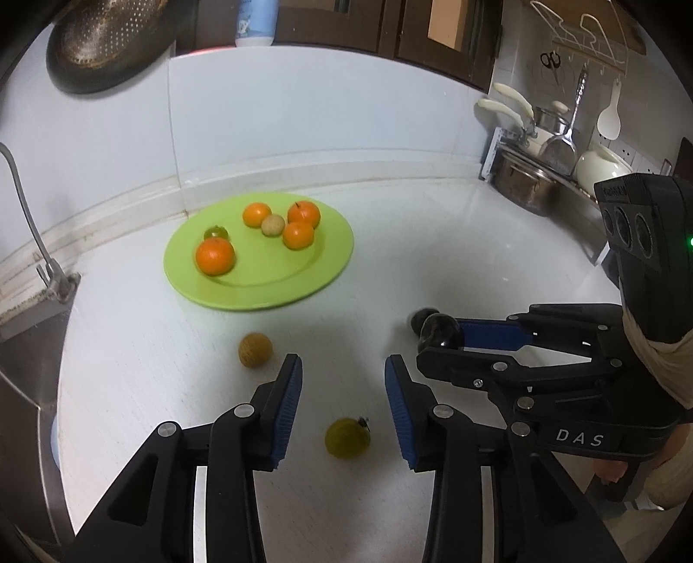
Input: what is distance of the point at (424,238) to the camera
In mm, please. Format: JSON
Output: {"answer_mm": 352}
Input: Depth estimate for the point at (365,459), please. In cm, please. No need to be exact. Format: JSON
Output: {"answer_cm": 15}
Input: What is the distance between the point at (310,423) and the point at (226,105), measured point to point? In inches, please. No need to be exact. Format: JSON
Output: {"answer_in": 16}
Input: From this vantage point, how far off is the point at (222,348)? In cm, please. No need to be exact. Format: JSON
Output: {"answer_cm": 20}
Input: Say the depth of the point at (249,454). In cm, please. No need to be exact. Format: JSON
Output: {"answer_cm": 6}
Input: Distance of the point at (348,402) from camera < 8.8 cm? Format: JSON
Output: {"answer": false}
